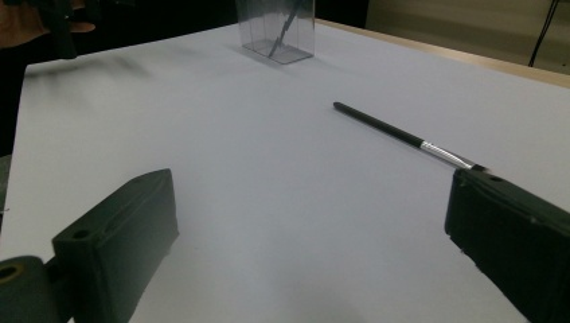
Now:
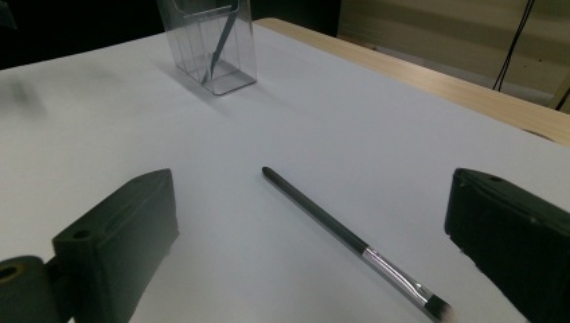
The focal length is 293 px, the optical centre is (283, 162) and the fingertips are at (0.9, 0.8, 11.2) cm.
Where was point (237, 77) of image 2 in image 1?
[297, 53]
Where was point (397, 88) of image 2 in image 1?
[437, 59]
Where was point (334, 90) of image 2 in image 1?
[382, 61]
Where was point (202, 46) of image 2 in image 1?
[265, 33]
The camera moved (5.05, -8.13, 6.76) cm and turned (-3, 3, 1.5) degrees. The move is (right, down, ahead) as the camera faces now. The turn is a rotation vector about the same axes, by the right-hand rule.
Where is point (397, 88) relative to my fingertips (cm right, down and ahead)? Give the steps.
Match in image 1: (437, 59)
Lens distortion: small
Without the rotation = (437, 59) rotated by (3, -3, -1.5) degrees = (418, 41)
Parallax in y = 41 - 88 = -47 px
Pixels from centre = 41 - 162 = -121 px
Depth = (focal length · move down - pixels from centre · move ahead) / parallax = (293 · (-8.13) - (-121) · 6.76) / (-47) = (-2382.09 - (-817.96)) / (-47) = -1564.13 / (-47) = 33.3 cm
Right of the camera = (x - centre x) · depth / focal length = (397 - 283) · 33.3 / 293 = 13.0 cm
Down from the camera = (y - centre y) · depth / focal length = (88 - 162) · 33.3 / 293 = -8.4 cm
From the fingertips = (right, down, depth) - fingertips = (13.0, -8.4, 33.3) - (0.9, 0.8, 11.2) = (12.1, -9.2, 22.1) cm
If I closed now, would that point be between the fingertips? no
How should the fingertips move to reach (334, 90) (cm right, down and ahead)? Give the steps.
Match in image 1: (382, 61)
Lens distortion: small
Without the rotation = (382, 61) rotated by (3, -3, -1.5) degrees = (364, 43)
Parallax in y = 43 - 90 = -47 px
Pixels from centre = 43 - 162 = -119 px
Depth = (focal length · move down - pixels from centre · move ahead) / parallax = (293 · (-8.13) - (-119) · 6.76) / (-47) = (-2382.09 - (-804.44)) / (-47) = -1577.65 / (-47) = 33.6 cm
Right of the camera = (x - centre x) · depth / focal length = (334 - 283) · 33.6 / 293 = 5.8 cm
Down from the camera = (y - centre y) · depth / focal length = (90 - 162) · 33.6 / 293 = -8.3 cm
From the fingertips = (right, down, depth) - fingertips = (5.8, -8.3, 33.6) - (0.9, 0.8, 11.2) = (4.9, -9.1, 22.4) cm
If I closed now, would that point be between the fingertips? no
